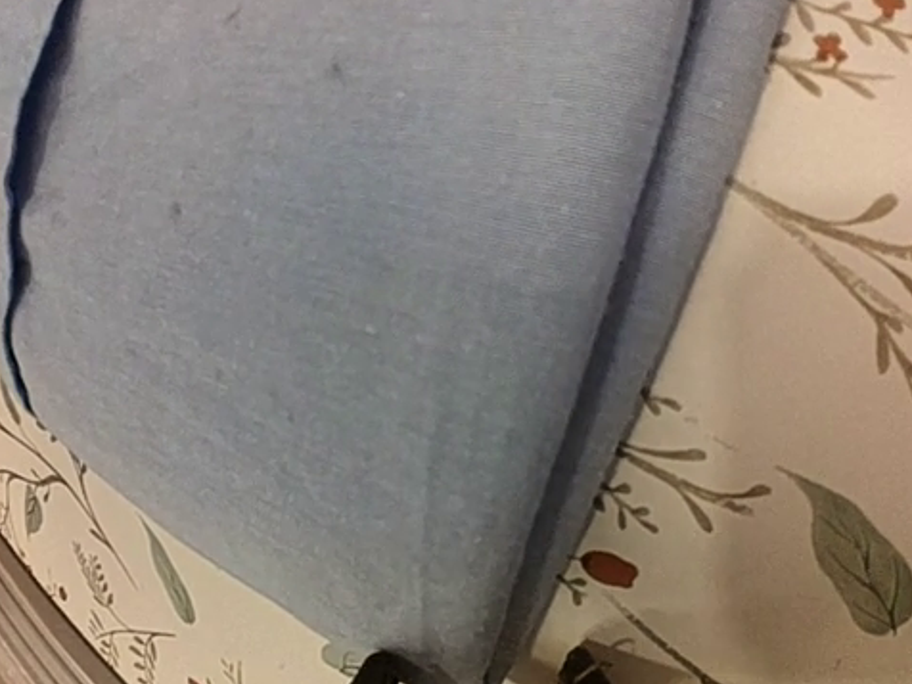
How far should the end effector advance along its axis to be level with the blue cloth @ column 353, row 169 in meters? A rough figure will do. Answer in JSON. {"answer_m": 0.03}
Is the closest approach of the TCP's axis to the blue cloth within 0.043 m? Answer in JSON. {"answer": false}
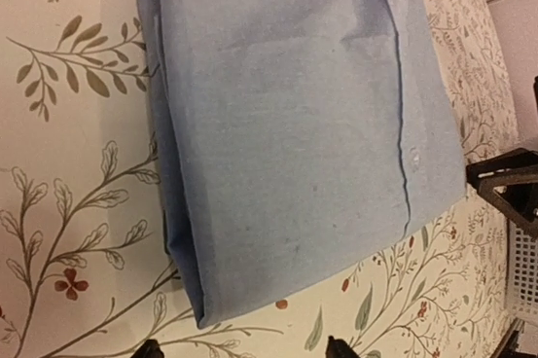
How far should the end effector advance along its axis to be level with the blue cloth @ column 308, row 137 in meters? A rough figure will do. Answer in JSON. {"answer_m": 0.08}
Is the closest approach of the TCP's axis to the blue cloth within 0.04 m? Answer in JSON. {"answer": false}
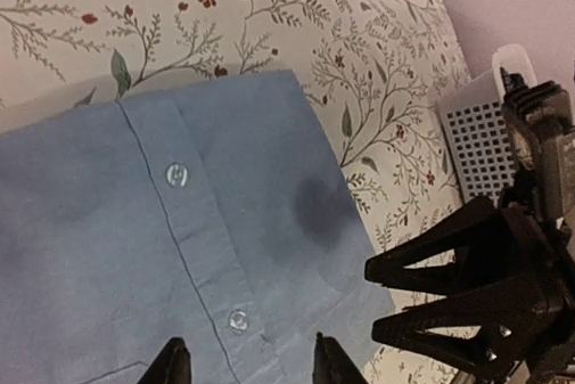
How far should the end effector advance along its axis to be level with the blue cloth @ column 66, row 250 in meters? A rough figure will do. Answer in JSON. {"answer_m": 0.06}
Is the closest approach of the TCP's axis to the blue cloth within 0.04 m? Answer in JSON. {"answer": false}
